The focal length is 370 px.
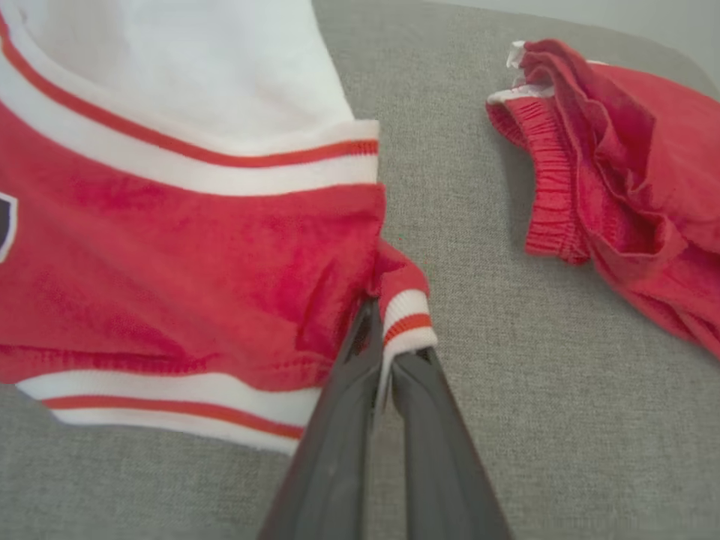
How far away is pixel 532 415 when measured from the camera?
0.126 m

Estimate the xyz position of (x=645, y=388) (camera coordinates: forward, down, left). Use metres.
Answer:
(0.130, 0.047, -0.114)

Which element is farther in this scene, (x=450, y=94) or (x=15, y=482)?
(x=450, y=94)

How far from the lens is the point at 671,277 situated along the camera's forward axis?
0.125m

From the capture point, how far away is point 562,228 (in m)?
0.131

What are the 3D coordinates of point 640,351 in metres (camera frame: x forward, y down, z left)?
(0.138, 0.033, -0.117)

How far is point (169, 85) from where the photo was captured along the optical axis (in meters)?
0.173

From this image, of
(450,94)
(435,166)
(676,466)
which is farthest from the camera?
(450,94)

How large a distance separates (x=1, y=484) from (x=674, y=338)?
0.255 meters

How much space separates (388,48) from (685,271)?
217 millimetres

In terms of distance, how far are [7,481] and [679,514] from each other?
22.8 cm

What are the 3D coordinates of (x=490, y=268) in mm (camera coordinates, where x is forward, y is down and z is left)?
(157, -1, -58)

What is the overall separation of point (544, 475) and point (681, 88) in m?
0.211

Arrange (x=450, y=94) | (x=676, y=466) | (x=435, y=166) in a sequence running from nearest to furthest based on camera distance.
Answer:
(x=676, y=466) → (x=435, y=166) → (x=450, y=94)

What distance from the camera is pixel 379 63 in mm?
237

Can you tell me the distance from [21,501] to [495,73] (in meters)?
0.308

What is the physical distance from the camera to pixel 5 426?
0.415 feet

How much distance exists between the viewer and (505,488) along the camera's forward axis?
0.114 m

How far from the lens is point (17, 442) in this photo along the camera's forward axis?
12.4cm

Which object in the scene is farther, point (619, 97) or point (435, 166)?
point (435, 166)

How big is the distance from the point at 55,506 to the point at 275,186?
0.131 m

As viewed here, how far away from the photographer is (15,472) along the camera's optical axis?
120 mm

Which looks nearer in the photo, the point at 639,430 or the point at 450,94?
the point at 639,430
